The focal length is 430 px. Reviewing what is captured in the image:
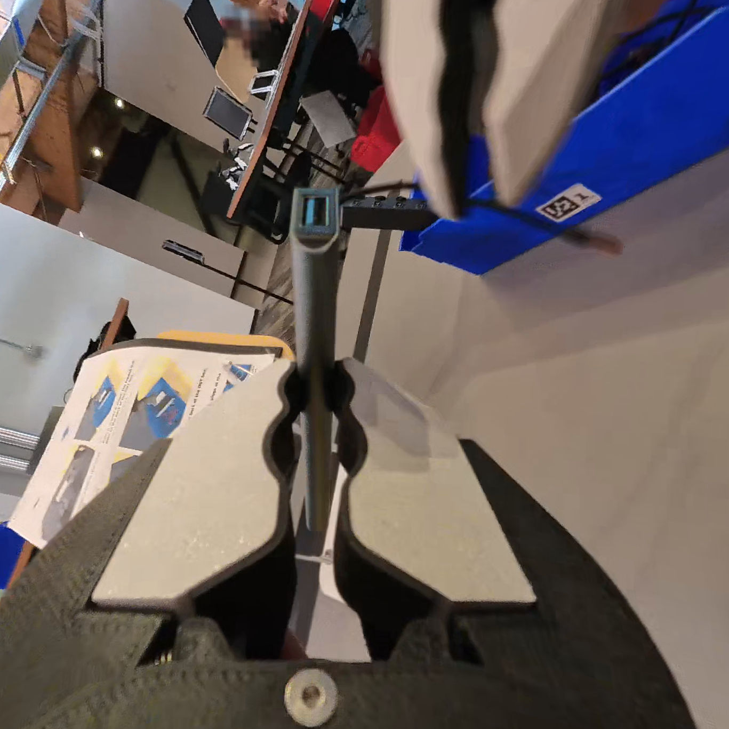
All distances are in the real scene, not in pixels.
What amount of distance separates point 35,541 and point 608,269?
0.70m

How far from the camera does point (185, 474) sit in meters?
0.08

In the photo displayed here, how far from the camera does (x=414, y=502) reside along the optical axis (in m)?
0.08

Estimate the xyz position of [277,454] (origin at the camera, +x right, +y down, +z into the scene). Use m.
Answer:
(-0.020, 0.021, 0.094)

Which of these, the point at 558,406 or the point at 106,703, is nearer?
the point at 106,703

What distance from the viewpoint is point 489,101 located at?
11.9 cm

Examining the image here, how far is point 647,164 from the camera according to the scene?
1.155 ft

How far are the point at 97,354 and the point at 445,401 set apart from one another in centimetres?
54.3

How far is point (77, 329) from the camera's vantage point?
418.9 cm

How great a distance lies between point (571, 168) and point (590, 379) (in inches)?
6.34

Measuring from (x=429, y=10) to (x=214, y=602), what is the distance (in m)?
0.16

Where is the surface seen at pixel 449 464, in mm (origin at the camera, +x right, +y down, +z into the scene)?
(17, 21, 88)

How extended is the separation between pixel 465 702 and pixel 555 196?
411 millimetres

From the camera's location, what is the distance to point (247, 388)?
0.11 m

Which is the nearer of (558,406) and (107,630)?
(107,630)

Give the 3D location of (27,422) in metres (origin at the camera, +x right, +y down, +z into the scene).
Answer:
(-3.246, 0.567, 3.746)

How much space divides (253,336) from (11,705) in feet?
1.63

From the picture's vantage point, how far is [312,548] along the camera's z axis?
2.055ft

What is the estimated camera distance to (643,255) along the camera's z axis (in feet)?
1.17

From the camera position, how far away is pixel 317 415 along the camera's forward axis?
0.409 ft
